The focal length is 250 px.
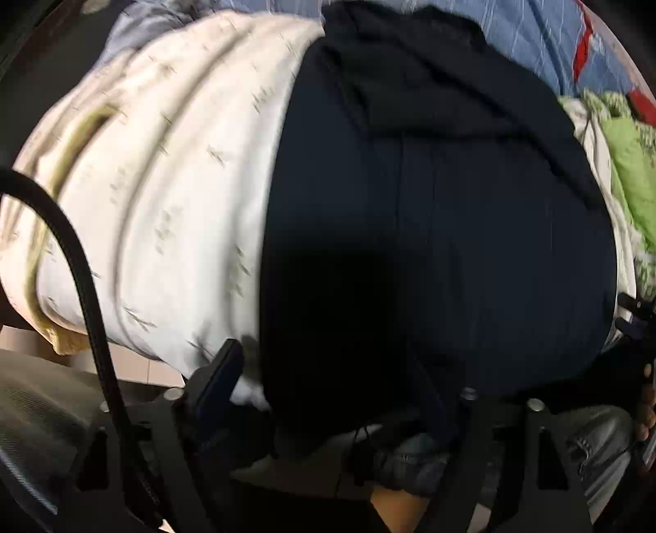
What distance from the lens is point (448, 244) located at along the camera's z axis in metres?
0.128

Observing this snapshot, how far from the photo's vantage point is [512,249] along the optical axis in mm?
127

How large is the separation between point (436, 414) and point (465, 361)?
69mm

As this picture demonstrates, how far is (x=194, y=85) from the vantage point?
134 mm

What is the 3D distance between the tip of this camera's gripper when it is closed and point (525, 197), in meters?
0.174

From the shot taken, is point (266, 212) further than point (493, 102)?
No

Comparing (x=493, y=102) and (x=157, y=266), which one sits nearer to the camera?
(x=157, y=266)

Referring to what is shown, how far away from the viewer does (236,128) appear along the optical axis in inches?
4.93

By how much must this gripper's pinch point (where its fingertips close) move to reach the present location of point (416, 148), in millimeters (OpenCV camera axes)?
(57, -112, 2)

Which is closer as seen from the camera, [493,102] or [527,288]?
[527,288]

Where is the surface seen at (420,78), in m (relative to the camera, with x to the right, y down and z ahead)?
(0.083, -0.170, 0.155)

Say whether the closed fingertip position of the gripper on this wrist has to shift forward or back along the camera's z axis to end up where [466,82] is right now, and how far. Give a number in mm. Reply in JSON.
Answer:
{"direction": "forward", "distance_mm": 30}

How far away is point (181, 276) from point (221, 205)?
1.58 inches

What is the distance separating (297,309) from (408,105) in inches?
5.96

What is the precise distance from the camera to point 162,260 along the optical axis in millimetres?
108

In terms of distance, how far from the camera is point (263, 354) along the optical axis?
0.120 m

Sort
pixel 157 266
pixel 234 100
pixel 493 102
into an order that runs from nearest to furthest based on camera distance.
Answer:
pixel 157 266 → pixel 234 100 → pixel 493 102

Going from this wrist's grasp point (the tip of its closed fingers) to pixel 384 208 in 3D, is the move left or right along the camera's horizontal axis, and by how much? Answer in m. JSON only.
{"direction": "right", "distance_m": 0.032}

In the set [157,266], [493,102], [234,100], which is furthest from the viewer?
[493,102]

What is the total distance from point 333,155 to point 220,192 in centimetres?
6.4

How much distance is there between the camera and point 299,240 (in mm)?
122

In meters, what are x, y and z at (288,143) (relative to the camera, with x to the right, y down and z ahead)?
(-0.020, -0.074, 0.126)

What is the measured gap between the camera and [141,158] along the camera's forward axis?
11.3cm

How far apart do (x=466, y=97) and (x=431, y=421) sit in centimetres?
24.6

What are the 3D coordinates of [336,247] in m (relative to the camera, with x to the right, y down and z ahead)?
(0.006, -0.014, 0.123)

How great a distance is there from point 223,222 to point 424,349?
12.2 centimetres

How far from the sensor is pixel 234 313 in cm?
11.6
